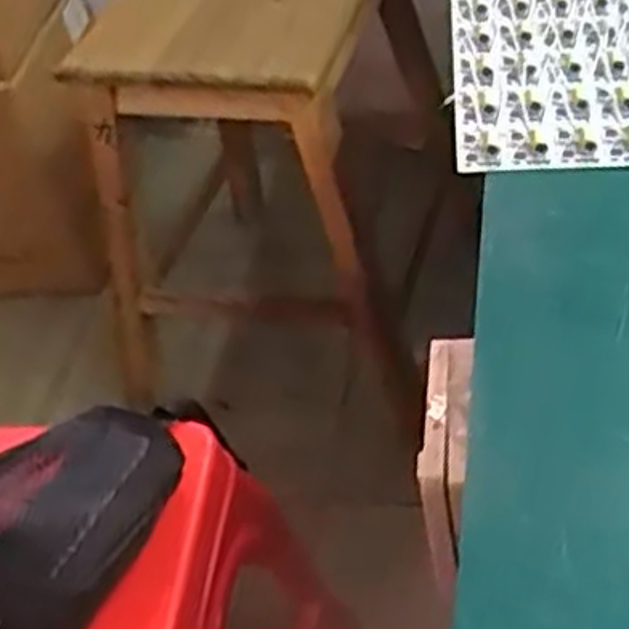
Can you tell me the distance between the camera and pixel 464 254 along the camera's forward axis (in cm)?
150.8

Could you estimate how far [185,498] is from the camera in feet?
2.47

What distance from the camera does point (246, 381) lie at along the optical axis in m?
1.35

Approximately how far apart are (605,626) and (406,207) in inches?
51.78

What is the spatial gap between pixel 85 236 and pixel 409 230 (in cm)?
47.6

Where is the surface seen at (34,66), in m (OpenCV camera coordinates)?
(-0.349, -0.314, 1.351)

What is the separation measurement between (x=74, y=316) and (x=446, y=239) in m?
0.56

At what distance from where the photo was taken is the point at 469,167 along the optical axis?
0.46 m

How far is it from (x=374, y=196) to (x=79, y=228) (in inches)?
18.04

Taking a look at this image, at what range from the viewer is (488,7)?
1.849 feet

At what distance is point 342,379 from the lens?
1297mm

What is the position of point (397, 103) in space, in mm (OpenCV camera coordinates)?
(133, -331, 1583)

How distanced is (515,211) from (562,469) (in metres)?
0.14

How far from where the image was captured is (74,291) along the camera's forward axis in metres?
1.51

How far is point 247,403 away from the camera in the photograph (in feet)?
4.44

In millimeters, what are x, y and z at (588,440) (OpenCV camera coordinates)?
(94, 43, 335)

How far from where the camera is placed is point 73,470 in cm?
74.1
